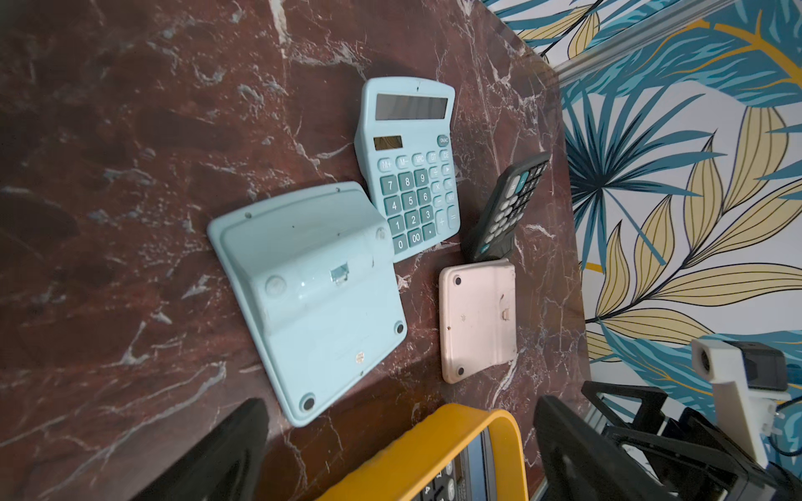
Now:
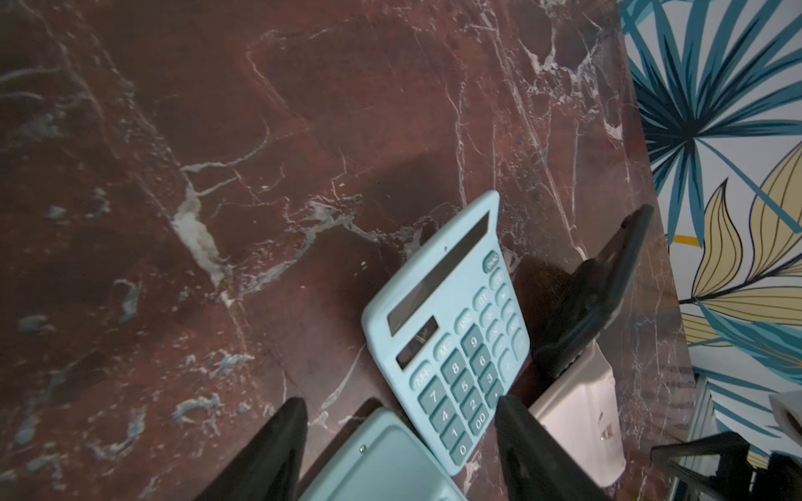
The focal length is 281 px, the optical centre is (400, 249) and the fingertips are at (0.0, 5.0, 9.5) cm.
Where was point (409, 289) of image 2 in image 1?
[393, 92]
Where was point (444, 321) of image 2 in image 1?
[406, 147]
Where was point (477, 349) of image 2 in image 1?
[423, 187]
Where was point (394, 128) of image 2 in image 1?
[399, 43]
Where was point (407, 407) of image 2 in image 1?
[372, 178]
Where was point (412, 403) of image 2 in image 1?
[376, 178]
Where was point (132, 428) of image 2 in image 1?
[216, 75]
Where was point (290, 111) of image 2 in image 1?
out of view
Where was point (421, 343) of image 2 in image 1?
[390, 146]
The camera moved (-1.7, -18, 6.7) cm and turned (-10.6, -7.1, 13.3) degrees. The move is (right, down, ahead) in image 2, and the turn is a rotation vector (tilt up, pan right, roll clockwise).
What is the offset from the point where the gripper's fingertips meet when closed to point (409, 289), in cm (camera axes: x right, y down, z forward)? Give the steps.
In image 1: (393, 92)
Lens distortion: small, but non-square pixels can throw off triangulation
Depth ~ 14.2 cm
Right of the camera = (x - centre x) * depth / focal length = (409 - 400) * 14.2 / 281 = 0.5 cm
Down from the camera = (y - centre y) * depth / focal length = (289 - 249) * 14.2 / 281 = 2.0 cm
Offset = (right, down, depth) - fingertips = (0.5, 2.0, 14.2) - (0.0, 5.0, 9.5) = (0.5, -3.0, 4.7) cm
Between the fingers? no
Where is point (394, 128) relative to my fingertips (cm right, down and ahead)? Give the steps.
In image 1: (399, 43)
Lens distortion: small, but non-square pixels can throw off triangulation
Depth ~ 19.4 cm
Right of the camera ~ -0.4 cm
Down from the camera ~ -7.8 cm
Offset = (right, down, depth) - fingertips = (-0.4, -7.8, 19.4) - (0.0, 5.0, 9.5) = (-0.4, -12.8, 9.9) cm
Between the fingers? no
